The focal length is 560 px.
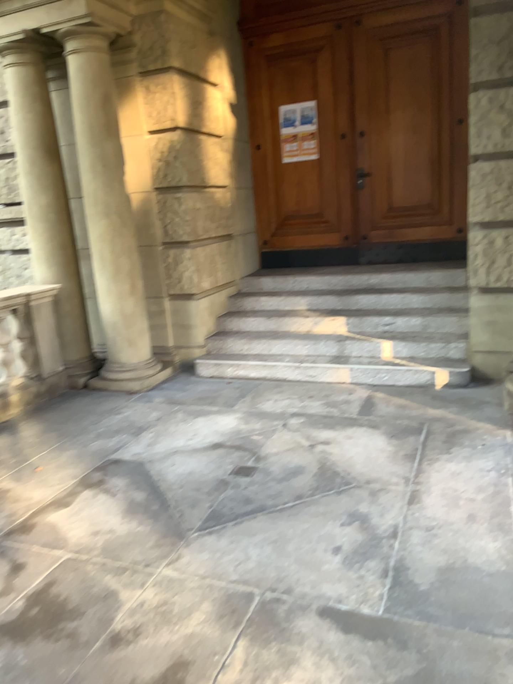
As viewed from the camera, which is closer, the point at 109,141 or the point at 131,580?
the point at 131,580

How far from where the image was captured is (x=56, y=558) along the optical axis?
2668 mm

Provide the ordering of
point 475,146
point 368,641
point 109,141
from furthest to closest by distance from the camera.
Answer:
point 109,141, point 475,146, point 368,641

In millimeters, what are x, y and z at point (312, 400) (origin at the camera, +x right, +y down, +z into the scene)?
(457, 529, 4500)

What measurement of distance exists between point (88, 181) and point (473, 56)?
3232mm

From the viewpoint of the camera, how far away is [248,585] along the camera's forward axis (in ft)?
7.79

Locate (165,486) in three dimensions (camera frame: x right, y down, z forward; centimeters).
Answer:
(-52, 89, 330)

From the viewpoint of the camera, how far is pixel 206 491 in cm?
319

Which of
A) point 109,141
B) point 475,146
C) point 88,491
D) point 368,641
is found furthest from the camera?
point 109,141

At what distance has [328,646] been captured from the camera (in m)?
2.02

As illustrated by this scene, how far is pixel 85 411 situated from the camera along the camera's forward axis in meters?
4.66

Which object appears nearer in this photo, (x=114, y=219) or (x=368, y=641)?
(x=368, y=641)

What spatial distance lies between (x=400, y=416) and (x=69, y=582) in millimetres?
2487

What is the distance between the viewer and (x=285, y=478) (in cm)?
329

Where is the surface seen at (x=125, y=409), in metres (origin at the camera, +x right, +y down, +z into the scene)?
(-1.07, 0.61, 4.65)

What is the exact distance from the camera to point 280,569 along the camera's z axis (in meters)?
2.46

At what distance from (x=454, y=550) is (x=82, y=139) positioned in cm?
418

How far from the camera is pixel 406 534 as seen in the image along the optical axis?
8.67 ft

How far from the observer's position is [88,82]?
470 centimetres

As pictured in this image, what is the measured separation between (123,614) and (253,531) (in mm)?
740

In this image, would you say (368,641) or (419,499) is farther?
(419,499)

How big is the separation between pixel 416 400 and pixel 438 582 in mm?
2136

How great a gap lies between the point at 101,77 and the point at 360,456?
3768 mm
